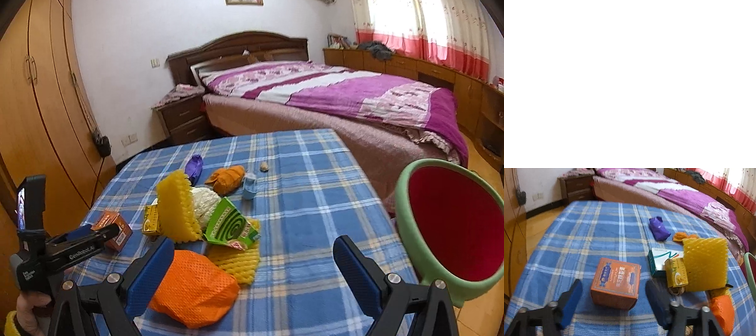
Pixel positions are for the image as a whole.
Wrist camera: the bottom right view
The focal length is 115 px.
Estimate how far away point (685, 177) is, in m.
2.133
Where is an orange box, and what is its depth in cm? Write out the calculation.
Position in the image: (616, 281)
Endpoints: (593, 279), (638, 288)
Size in pixels = √((638 - 593)² + (288 - 279)²) = 46 px
True size ≈ 4.7 cm
Distance from the camera = focal length × true size / size in pixels = 115 × 4.7 / 46 = 11.8 cm
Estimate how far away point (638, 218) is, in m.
0.300
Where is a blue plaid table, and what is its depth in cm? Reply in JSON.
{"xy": [585, 240], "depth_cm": 22.1}
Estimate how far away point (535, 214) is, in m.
1.432
